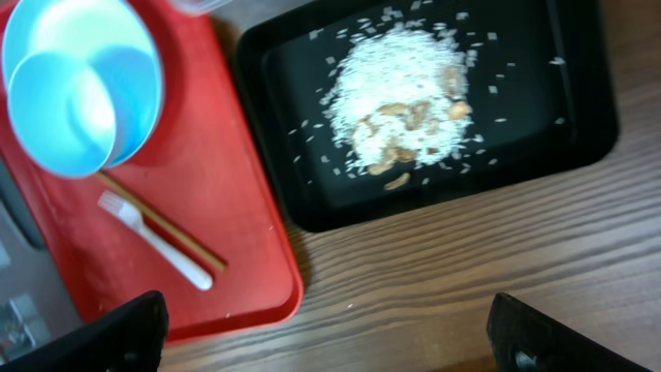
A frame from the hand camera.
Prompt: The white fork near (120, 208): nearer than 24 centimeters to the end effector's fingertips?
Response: no

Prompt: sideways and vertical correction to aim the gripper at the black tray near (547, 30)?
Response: right by 17.8 centimeters / up by 7.4 centimeters

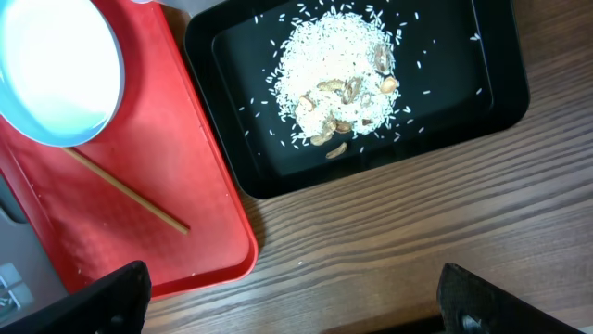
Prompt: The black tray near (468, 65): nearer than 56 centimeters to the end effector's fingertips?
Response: yes

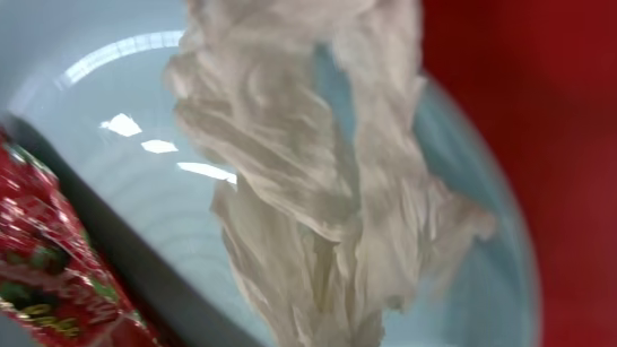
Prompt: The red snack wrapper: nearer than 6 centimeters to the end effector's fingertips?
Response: no

